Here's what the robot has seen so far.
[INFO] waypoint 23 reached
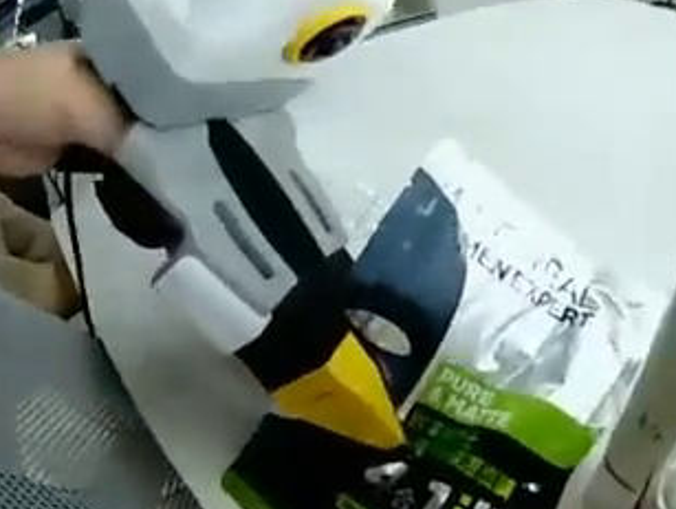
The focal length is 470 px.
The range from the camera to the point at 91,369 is 23.8 cm.
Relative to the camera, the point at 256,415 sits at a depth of 18.5 cm.
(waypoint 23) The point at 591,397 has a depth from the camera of 14.5 cm.
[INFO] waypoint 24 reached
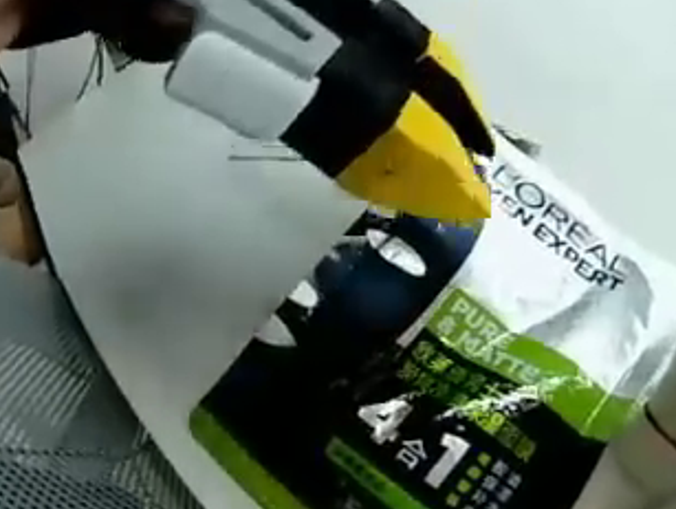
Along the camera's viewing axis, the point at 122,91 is 37.2 cm out.
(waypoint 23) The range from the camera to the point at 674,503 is 4.8 cm.
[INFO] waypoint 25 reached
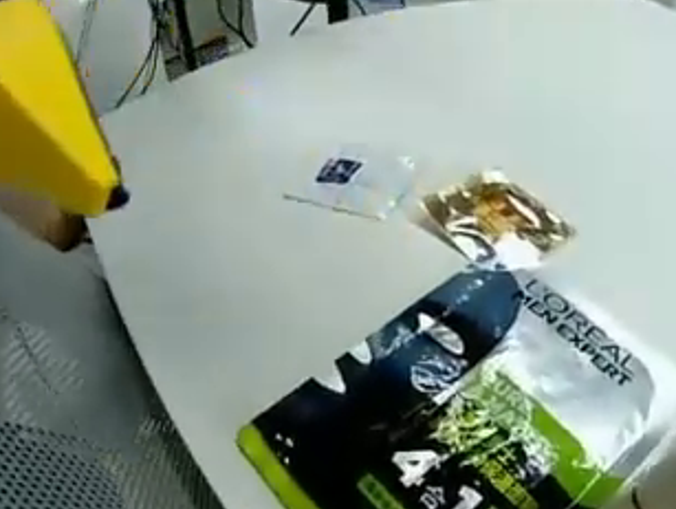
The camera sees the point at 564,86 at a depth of 36.4 cm.
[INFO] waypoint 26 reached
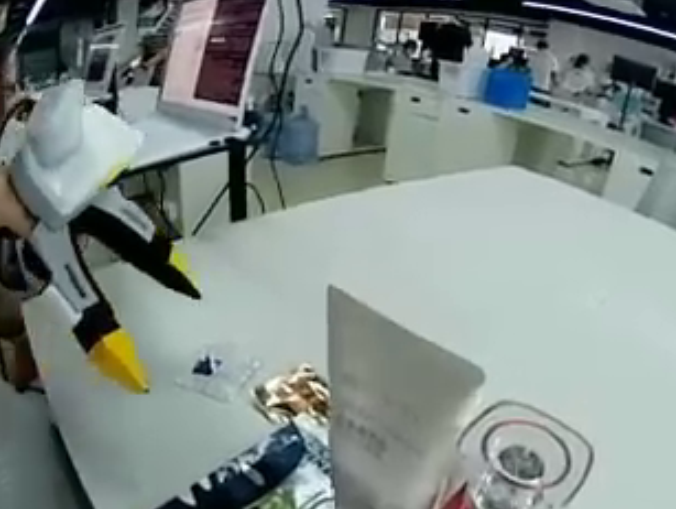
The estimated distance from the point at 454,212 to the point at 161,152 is 48.4 cm.
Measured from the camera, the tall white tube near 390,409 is 13.9 cm away.
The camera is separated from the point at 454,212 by 78.5 cm.
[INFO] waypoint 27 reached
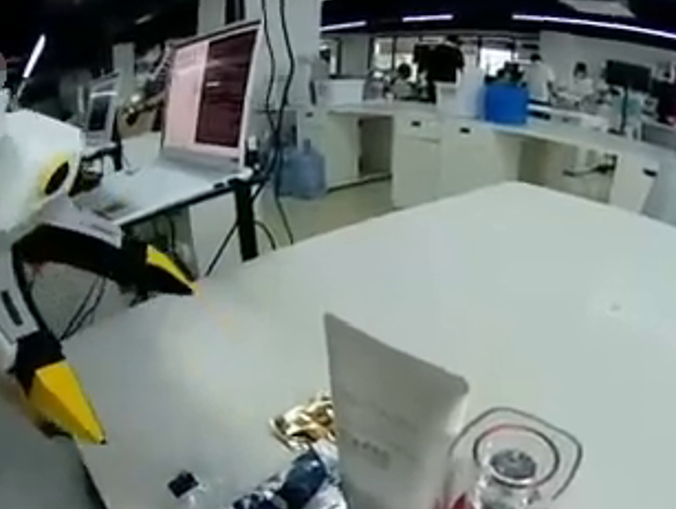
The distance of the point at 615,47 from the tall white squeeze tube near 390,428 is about 609.5 cm.
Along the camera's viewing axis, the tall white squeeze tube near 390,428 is 14.7 cm out.
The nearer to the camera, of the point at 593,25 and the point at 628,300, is the point at 628,300.
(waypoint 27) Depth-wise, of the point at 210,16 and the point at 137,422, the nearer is the point at 137,422.
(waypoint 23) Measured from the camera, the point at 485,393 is 15.1 cm away.
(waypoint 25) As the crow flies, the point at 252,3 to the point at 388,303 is 201.6 cm.
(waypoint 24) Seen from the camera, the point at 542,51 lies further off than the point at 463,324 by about 13.7 cm.
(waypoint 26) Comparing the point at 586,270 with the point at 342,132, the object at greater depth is the point at 342,132.
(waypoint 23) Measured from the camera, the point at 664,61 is 44.9 cm away.
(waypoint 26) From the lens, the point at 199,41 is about 74.6 cm away.
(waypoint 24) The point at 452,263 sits 16.7 cm from the camera.
